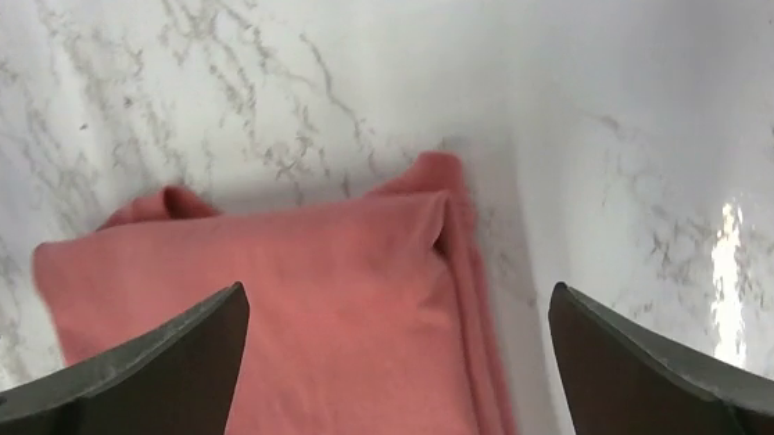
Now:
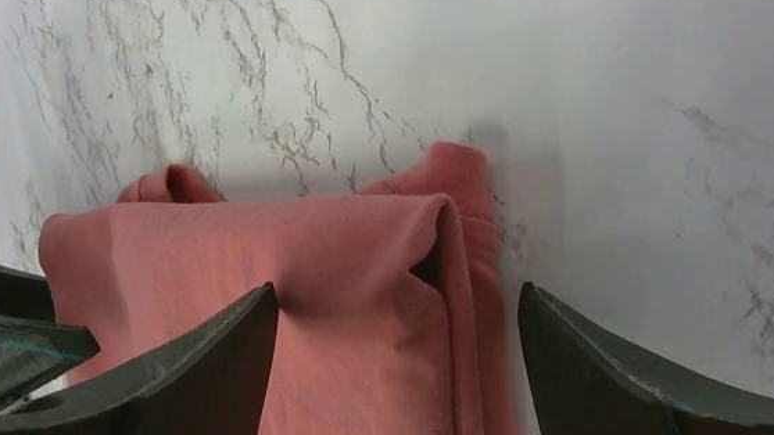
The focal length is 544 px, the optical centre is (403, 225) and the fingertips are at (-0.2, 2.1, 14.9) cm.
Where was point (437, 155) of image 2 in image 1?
[425, 162]
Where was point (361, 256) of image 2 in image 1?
[375, 250]
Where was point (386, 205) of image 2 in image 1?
[395, 205]
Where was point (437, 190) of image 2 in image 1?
[432, 189]
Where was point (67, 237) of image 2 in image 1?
[62, 262]
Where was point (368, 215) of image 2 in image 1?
[380, 215]
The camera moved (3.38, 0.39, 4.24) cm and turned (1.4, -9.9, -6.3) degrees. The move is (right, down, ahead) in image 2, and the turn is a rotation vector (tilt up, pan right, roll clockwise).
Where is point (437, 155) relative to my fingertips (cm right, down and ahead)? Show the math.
In image 1: (425, 162)
Lens distortion: small
With the camera's turn undone = (425, 162) rotated by (-1.4, 9.9, 6.3) degrees = (527, 182)
Shift in x = 527 - 437 = 90 px
Pixels from centre = 527 - 403 = 124 px
Depth = (focal length × move right - pixels from centre × move ahead) / shift = (544 × 3.38 - 124 × 4.24) / 90 = (1838.72 - 525.76) / 90 = 1312.96 / 90 = 14.6 cm
Right of the camera = (x - centre x) × depth / focal length = (437 - 403) × 14.6 / 544 = 0.9 cm
Down from the camera = (y - centre y) × depth / focal length = (155 - 225) × 14.6 / 544 = -1.9 cm
Offset = (right, down, depth) - fingertips = (0.9, -1.9, 14.6) - (-0.2, 2.1, 14.9) = (1.1, -4.0, -0.3) cm
Between the fingers? no
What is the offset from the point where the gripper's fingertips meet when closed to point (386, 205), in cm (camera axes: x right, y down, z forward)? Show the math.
In image 1: (395, 205)
Lens distortion: small
With the camera's turn undone = (395, 205) rotated by (-1.4, 9.9, 6.3) degrees = (491, 223)
Shift in x = 491 - 386 = 105 px
Pixels from centre = 491 - 403 = 88 px
Depth = (focal length × move right - pixels from centre × move ahead) / shift = (544 × 3.38 - 88 × 4.24) / 105 = (1838.72 - 373.12) / 105 = 1465.6 / 105 = 14.0 cm
Right of the camera = (x - centre x) × depth / focal length = (386 - 403) × 14.0 / 544 = -0.4 cm
Down from the camera = (y - centre y) × depth / focal length = (205 - 225) × 14.0 / 544 = -0.5 cm
Offset = (right, down, depth) - fingertips = (-0.4, -0.5, 14.0) - (-0.2, 2.1, 14.9) = (-0.2, -2.6, -0.9) cm
Between the fingers? no
